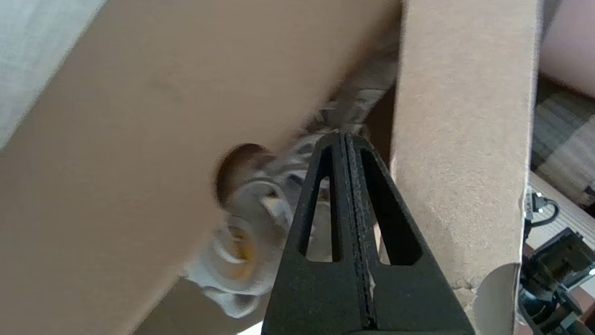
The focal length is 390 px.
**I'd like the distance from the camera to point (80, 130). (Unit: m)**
The camera is 0.193 m from point (80, 130).

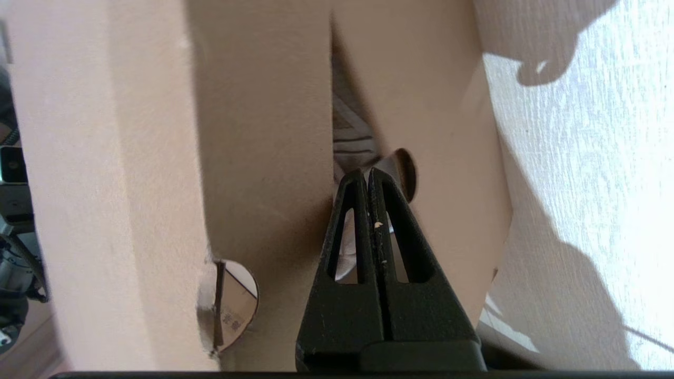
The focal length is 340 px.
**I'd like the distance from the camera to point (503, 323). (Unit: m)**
The camera is 0.461 m from point (503, 323).

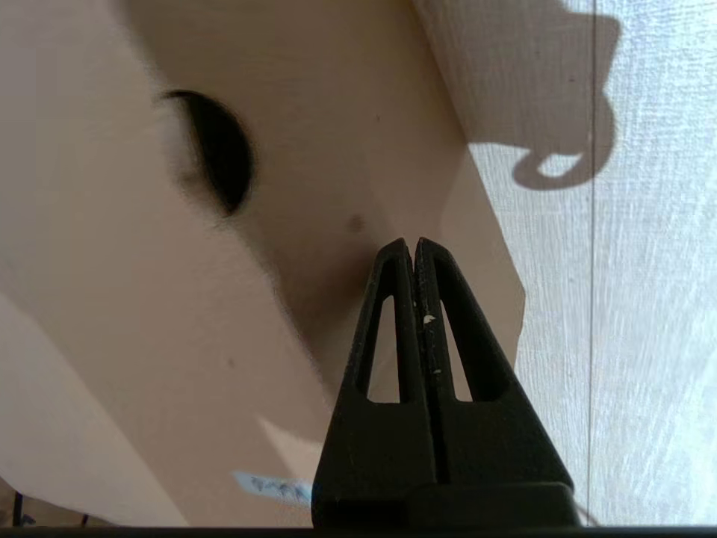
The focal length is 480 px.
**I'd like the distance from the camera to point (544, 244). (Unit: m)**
The camera is 0.235 m from point (544, 244).

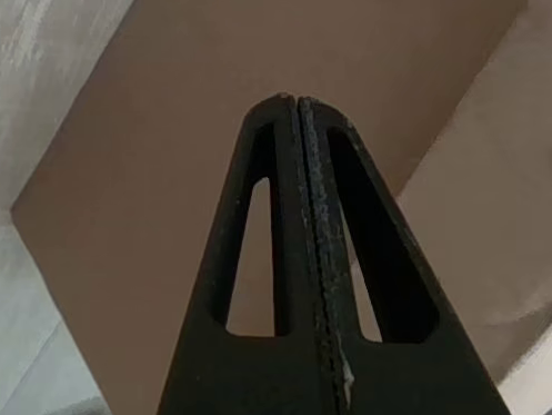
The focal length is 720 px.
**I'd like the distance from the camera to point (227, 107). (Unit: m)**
The camera is 0.207 m from point (227, 107).

